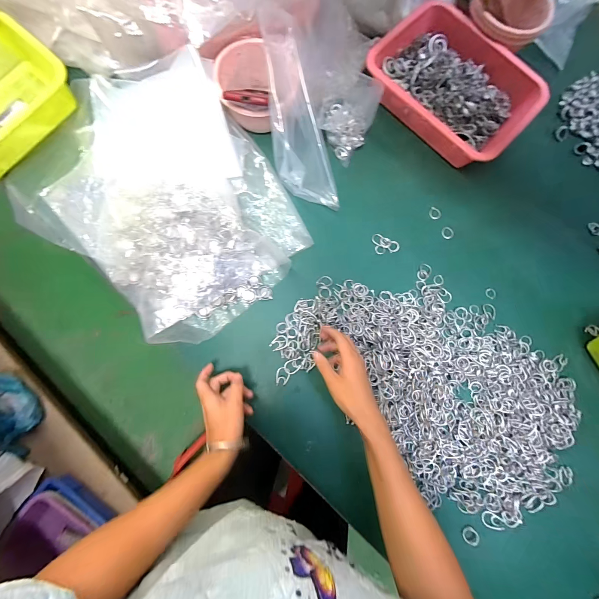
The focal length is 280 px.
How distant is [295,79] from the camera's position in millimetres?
449

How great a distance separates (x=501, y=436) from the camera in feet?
1.604

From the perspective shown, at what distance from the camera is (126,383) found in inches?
47.45

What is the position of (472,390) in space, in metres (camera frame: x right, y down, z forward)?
(0.310, 0.162, 0.507)

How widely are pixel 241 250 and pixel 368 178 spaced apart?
0.303 metres

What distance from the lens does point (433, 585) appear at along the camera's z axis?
0.298 m

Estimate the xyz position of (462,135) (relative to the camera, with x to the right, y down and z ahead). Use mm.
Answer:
(326, -330, 551)

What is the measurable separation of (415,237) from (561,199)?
1.175 ft

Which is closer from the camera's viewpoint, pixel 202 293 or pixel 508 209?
pixel 202 293

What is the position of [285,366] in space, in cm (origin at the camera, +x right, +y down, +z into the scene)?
(-2.5, 11.5, 49.7)

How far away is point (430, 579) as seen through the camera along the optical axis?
301 mm

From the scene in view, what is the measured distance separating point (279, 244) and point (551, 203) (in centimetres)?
60.4

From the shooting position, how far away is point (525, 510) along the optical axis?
18.97 inches

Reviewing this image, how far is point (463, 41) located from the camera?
1.893 ft

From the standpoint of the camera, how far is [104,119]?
512 millimetres

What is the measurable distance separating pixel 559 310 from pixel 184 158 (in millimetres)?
792

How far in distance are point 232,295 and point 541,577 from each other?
691 mm

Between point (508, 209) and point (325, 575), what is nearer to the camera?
point (325, 575)

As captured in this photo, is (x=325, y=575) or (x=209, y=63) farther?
(x=209, y=63)

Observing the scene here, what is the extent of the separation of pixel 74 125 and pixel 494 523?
1022mm

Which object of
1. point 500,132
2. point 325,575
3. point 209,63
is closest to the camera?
point 325,575

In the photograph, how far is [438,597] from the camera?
0.293 m

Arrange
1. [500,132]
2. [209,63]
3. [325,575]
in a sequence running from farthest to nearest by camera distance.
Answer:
[500,132]
[209,63]
[325,575]
